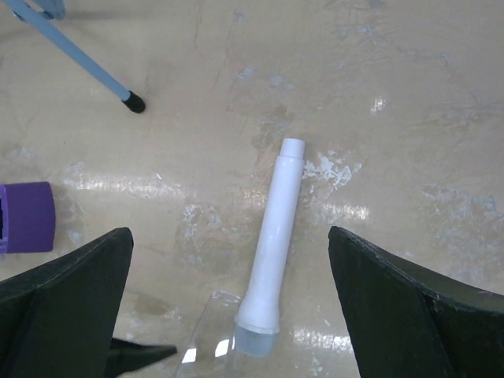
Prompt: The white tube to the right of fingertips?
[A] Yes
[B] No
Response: [A] Yes

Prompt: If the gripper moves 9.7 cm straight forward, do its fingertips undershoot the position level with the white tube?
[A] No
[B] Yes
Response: [A] No

